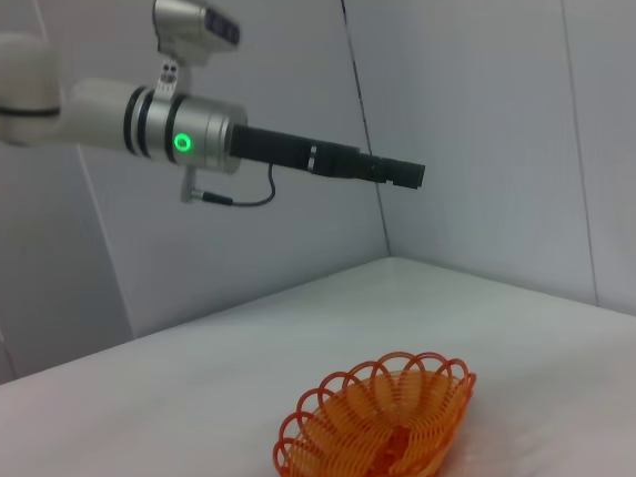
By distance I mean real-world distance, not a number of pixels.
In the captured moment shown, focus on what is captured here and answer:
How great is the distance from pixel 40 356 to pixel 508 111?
84.7 centimetres

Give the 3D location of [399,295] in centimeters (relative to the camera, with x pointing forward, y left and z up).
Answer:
(83.3, -10.1, -7.1)

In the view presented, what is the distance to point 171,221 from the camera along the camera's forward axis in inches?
35.32

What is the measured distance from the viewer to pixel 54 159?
42.92 inches

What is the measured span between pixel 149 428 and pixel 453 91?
0.492 meters

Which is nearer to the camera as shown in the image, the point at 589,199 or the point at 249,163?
the point at 589,199

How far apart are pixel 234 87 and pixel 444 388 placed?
21.86 inches

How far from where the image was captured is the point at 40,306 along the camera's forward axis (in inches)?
43.93

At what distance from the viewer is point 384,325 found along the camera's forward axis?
0.739 m

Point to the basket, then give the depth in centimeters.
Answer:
[380,437], 47.5 centimeters

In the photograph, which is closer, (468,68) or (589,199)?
(589,199)

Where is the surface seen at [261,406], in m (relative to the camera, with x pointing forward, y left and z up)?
(0.605, 0.051, -0.151)

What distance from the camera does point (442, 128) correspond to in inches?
32.38

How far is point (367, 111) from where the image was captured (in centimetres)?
97.1

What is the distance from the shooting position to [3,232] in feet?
3.537

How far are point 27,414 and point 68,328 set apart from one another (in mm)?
450

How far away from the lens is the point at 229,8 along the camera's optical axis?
2.910 ft

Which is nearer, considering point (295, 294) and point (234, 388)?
point (234, 388)
